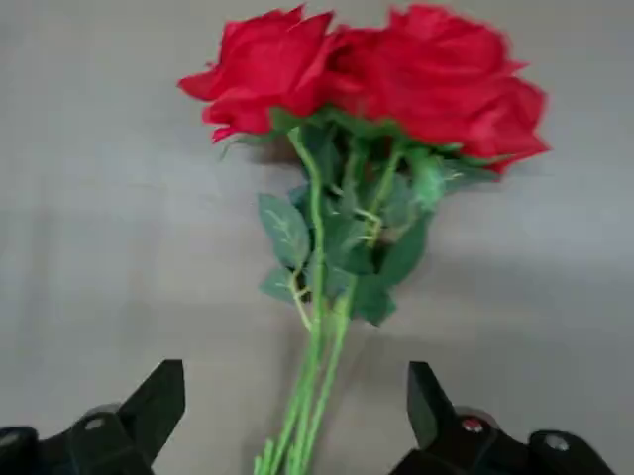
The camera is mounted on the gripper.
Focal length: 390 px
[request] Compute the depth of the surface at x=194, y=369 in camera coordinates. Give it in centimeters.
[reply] Somewhere near 29.4 centimeters.
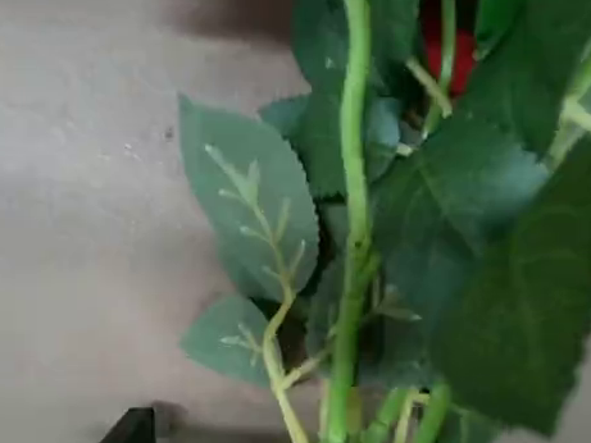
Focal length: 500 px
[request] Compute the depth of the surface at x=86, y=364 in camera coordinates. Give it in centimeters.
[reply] Somewhere near 15.0 centimeters.
